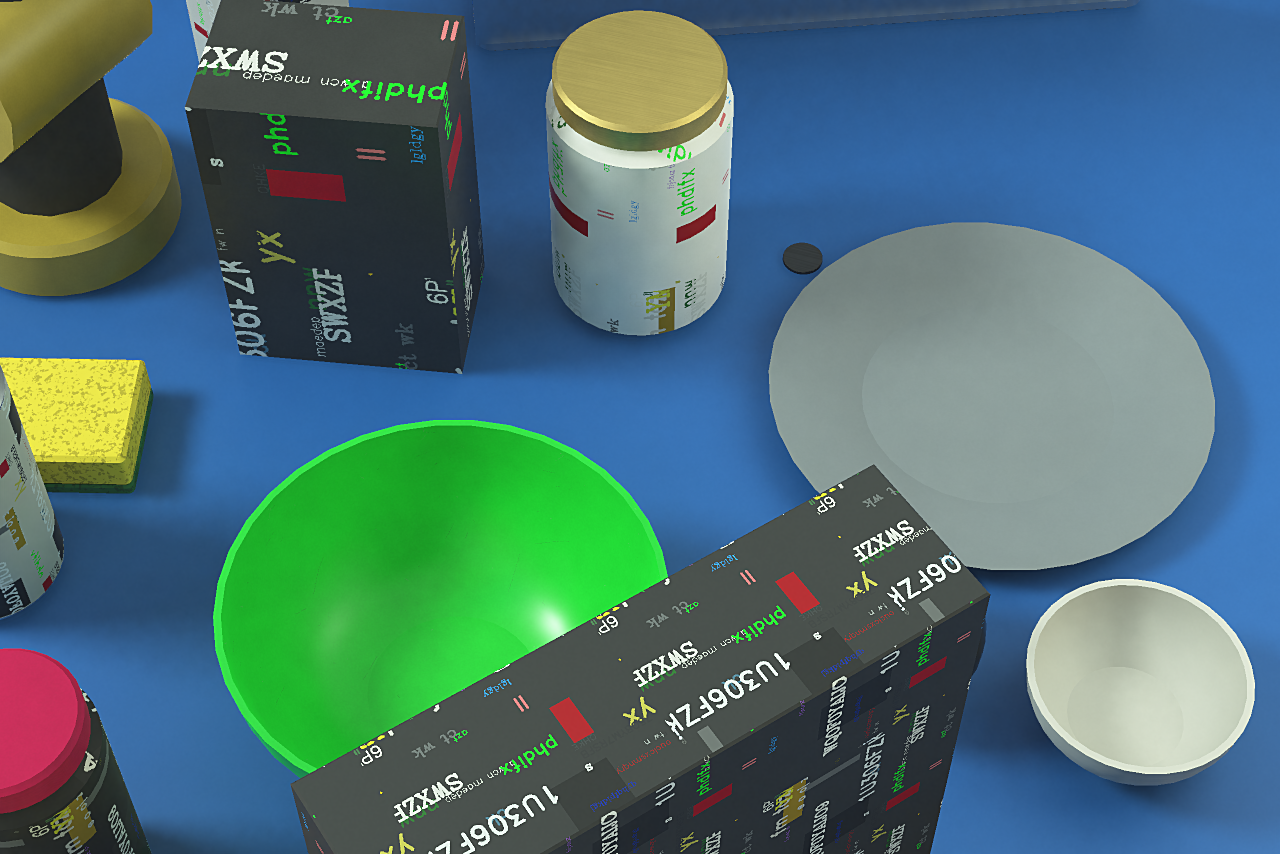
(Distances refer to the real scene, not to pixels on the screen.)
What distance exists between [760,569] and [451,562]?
337 millimetres

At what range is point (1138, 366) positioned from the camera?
3.332 feet

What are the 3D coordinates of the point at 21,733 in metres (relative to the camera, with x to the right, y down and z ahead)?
(-0.212, 0.105, 0.756)

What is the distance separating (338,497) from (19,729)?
20.0 centimetres

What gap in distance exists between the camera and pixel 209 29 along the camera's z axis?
1114 millimetres

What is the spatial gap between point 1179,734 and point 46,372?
1.701 feet

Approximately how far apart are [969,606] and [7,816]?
0.348 m

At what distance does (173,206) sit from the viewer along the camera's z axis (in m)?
1.068

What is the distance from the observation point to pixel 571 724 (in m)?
0.596

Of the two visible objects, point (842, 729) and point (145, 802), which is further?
point (145, 802)

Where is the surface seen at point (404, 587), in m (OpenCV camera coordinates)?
(-0.101, 0.068, 0.941)

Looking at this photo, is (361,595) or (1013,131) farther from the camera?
(1013,131)

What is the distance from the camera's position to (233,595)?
0.876m

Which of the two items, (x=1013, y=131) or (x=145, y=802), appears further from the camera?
(x=1013, y=131)

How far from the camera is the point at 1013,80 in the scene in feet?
3.755

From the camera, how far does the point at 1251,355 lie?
1032mm

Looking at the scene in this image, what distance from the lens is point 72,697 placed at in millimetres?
765
